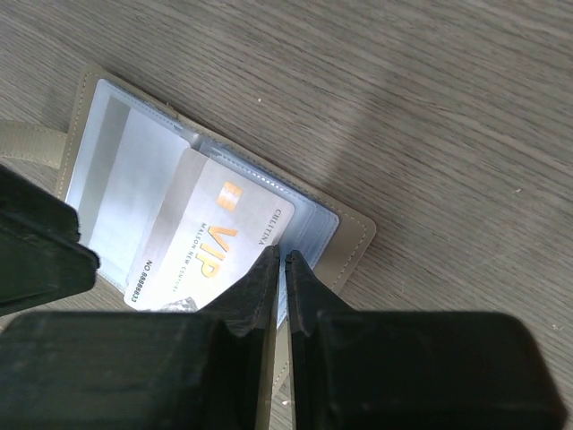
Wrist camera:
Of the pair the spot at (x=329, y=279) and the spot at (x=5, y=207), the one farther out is the spot at (x=329, y=279).
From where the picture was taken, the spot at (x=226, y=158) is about 15.4 centimetres away.
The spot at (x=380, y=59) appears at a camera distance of 13.2 centimetres.
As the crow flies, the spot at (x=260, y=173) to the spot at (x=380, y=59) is 6.5 centimetres.
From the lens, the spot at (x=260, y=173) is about 15.0 centimetres away.
